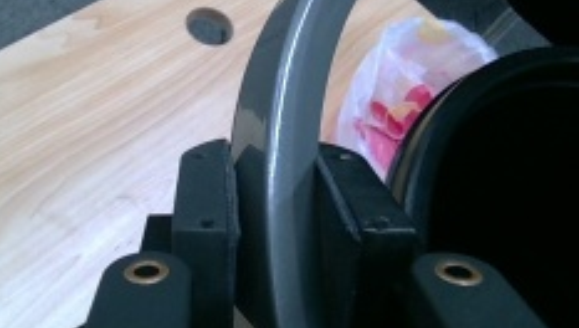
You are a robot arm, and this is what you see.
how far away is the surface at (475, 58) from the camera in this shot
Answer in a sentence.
Its depth is about 0.543 meters.

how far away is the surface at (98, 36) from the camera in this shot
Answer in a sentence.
Its depth is about 0.484 meters.

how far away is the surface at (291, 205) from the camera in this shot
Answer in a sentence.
Its depth is about 0.087 meters.

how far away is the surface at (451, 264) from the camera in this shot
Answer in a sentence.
Its depth is about 0.076 meters.

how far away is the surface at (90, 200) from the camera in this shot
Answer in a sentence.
Its depth is about 0.410 meters.

